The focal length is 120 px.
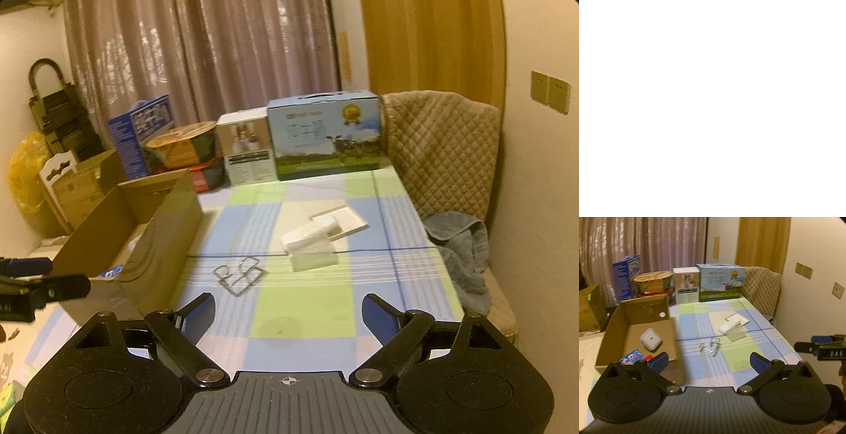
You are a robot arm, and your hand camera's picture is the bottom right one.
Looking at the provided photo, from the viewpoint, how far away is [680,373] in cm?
27.5

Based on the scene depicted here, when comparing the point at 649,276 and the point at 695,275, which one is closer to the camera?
the point at 649,276

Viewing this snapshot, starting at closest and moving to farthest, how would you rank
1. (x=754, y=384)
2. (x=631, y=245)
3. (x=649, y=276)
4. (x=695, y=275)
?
(x=754, y=384)
(x=649, y=276)
(x=695, y=275)
(x=631, y=245)

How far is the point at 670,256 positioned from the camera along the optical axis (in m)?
1.313

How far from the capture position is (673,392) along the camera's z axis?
5.7 cm

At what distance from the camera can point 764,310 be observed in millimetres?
1005

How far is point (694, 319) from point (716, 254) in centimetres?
81.1

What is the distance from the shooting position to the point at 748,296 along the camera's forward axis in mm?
886

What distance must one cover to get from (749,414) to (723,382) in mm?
324

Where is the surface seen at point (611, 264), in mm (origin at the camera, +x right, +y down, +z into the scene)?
(-1272, -756, 1102)

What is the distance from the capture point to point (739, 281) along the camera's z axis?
0.712 meters

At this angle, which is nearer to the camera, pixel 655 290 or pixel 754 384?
pixel 754 384

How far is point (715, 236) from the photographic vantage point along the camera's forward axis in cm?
103.0

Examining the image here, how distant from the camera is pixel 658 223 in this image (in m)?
1.051

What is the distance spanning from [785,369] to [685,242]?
5.184 ft

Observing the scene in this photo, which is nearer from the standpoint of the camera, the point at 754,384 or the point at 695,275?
the point at 754,384

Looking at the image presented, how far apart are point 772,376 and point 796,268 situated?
1.088 metres

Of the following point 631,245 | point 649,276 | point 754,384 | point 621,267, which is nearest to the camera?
point 754,384

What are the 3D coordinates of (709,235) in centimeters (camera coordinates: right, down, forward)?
(0.3, -99.6, 117.6)

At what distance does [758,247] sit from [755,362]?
924mm

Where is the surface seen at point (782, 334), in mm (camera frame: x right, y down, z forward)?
(702, 112, 1046)

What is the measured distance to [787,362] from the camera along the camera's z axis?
39.2 centimetres

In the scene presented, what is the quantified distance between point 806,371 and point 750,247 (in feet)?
2.968
